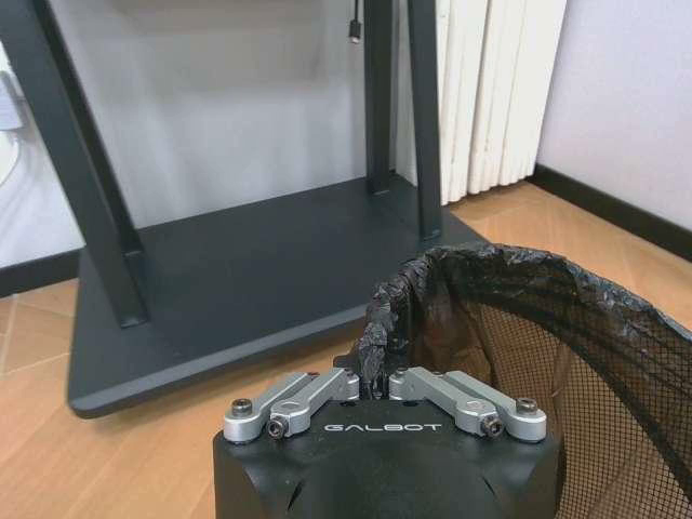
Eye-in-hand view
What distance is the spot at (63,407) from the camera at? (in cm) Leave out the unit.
62.5
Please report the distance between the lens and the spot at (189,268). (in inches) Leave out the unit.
29.5
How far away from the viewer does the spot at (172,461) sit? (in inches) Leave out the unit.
21.7
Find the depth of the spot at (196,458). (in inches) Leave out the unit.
21.7
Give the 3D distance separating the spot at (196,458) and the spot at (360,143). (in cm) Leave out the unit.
75.7
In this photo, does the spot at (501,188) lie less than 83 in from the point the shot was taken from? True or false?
True.
